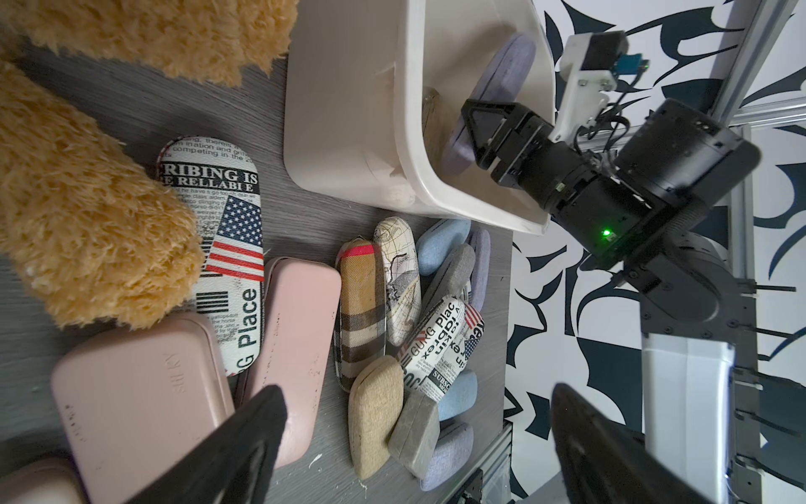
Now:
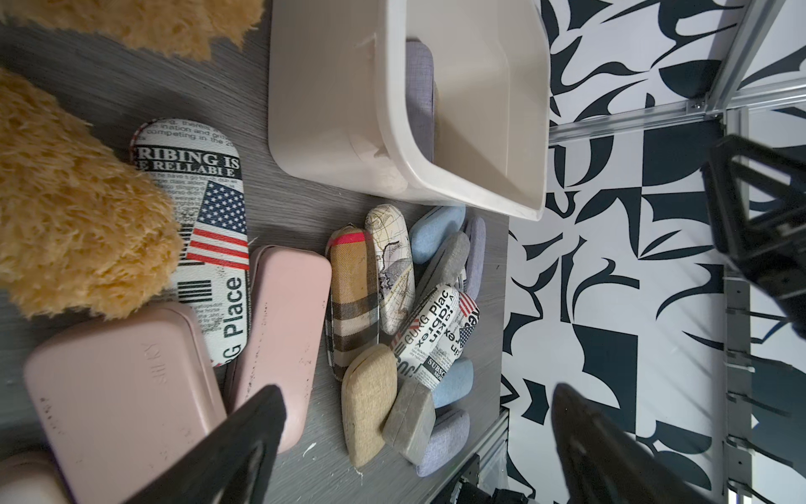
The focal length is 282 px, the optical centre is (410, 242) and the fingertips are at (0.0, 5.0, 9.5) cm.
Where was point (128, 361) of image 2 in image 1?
[149, 370]
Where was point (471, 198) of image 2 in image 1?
[478, 215]
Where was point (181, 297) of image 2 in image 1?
[199, 308]
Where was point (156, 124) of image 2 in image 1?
[181, 142]
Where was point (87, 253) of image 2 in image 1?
[119, 266]
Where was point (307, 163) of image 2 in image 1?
[320, 177]
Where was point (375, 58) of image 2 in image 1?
[394, 85]
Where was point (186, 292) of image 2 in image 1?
[204, 303]
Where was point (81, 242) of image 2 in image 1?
[114, 256]
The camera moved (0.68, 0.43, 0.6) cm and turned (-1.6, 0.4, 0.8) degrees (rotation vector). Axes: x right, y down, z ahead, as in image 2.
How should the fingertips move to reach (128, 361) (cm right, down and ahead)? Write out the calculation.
Match in image 1: (149, 370)
Lens distortion: small
With the camera's turn undone = (149, 370) rotated by (1.6, -0.4, -0.8) degrees = (150, 365)
Disparity in x = 150 - 128 = 22 px
Pixels from centre = 150 - 410 = -260 px
Depth = (focal length * move right - pixels from centre * move ahead) / disparity = (282 * 0.68 - (-260) * 0.6) / 22 = (191.76 - (-156)) / 22 = 347.76 / 22 = 15.8 cm
Right of the camera ≈ -15.9 cm
Down from the camera ≈ 6.3 cm
From the fingertips = (right, down, depth) - fingertips = (-15.9, 6.3, 15.8) - (0.0, 5.0, 9.5) = (-15.9, 1.3, 6.3) cm
Between the fingers? no
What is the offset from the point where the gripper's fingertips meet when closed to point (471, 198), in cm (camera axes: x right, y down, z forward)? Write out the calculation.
Match in image 1: (478, 215)
Lens distortion: small
With the camera's turn undone = (478, 215) rotated by (1.6, -0.4, -0.8) degrees = (476, 206)
Disparity in y = 206 - 198 = 8 px, too small to triangulate
Depth by eye ≈ 20.0 cm
Right of the camera ≈ 4.3 cm
Down from the camera ≈ -2.9 cm
From the fingertips = (right, down, depth) - fingertips = (4.3, -2.9, 20.0) - (0.0, 5.0, 9.5) = (4.3, -7.9, 10.5) cm
Between the fingers? no
